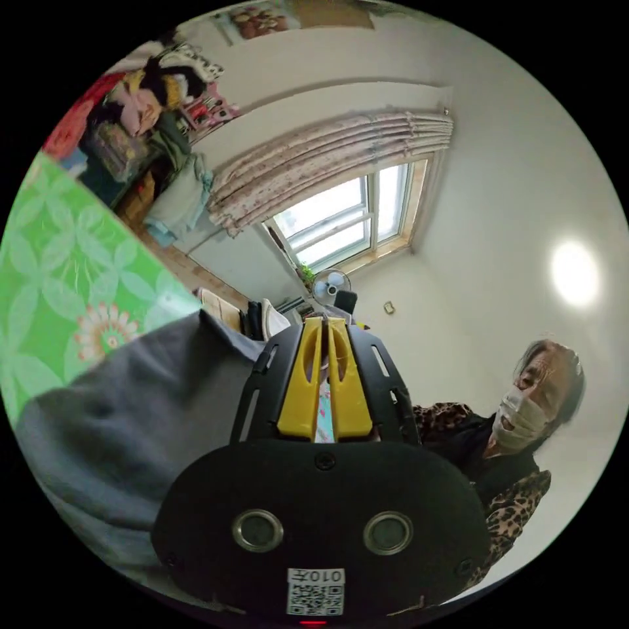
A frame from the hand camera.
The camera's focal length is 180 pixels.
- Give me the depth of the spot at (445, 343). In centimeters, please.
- 252.3 centimeters.
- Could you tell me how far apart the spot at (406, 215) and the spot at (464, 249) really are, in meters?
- 1.106 meters.
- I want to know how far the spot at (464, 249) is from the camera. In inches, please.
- 72.5 inches.
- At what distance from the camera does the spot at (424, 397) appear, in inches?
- 94.5 inches.
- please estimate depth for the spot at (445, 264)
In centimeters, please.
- 239.2 centimeters.
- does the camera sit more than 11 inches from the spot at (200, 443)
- No.
